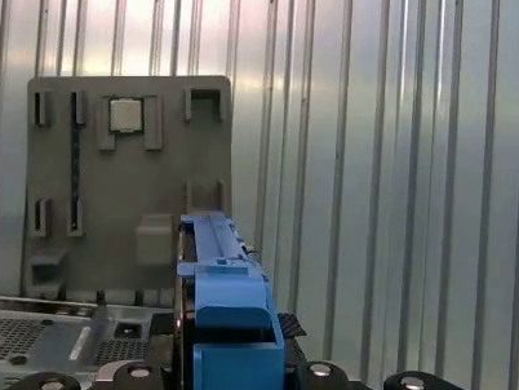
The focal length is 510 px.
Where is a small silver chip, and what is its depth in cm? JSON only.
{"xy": [125, 110], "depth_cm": 51.6}
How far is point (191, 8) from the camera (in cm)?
53.8
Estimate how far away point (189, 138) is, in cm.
52.4
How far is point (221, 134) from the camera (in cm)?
52.7
